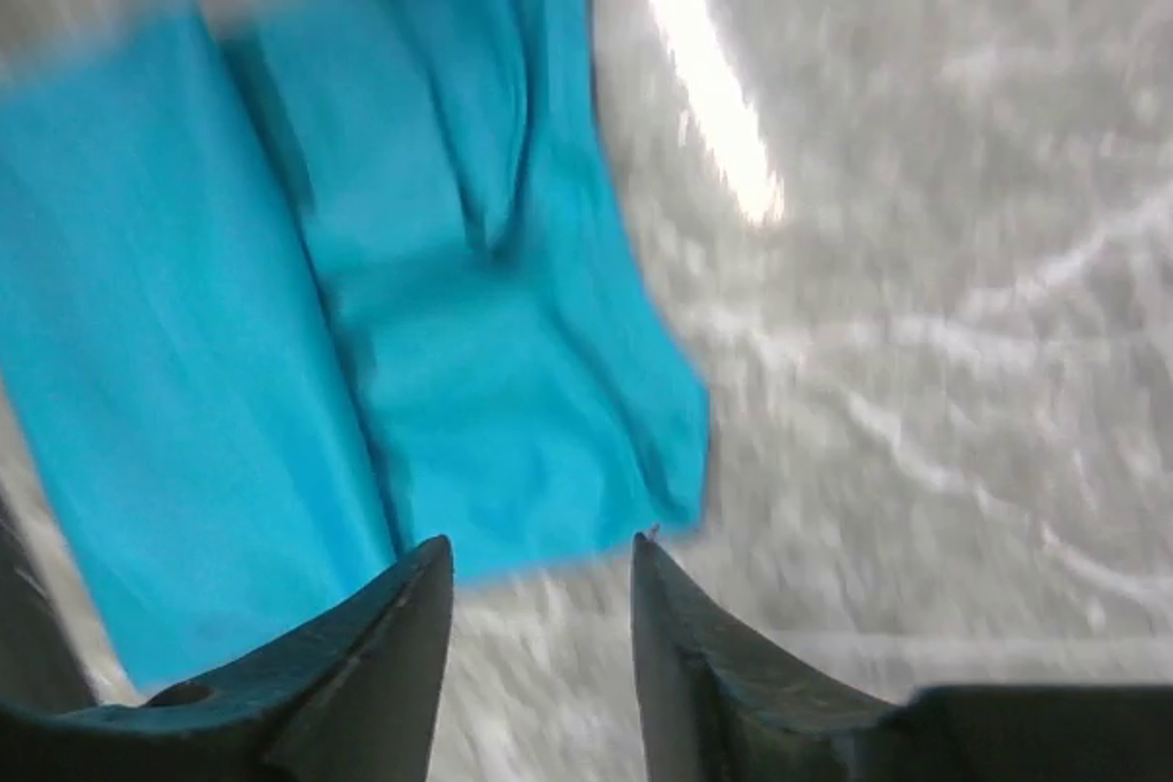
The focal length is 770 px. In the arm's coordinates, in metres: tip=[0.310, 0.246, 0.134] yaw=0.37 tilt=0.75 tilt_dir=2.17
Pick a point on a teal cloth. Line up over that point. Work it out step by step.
Teal cloth: pixel (310, 302)
Going straight down, the gripper lands at: (622, 467)
Gap right in the picture ~ -0.106 m
Gap up in the picture ~ 0.055 m
Picture right, in the arm's axes = (cos(yaw), sin(yaw)) = (cos(0.37), sin(0.37)) = (0.932, 0.362)
Picture up, in the arm's axes = (-sin(yaw), cos(yaw)) = (-0.362, 0.932)
Move = gap right * picture right + gap up * picture up = -0.106 * (0.932, 0.362) + 0.055 * (-0.362, 0.932) = (-0.119, 0.013) m
New position = tip + move = (0.310, 0.246) + (-0.119, 0.013) = (0.191, 0.259) m
Length of the move = sqrt((-0.119)**2 + 0.013**2) = 0.120 m
Lined up before moving (within 0.02 m)? 0.120 >= 0.02, so no
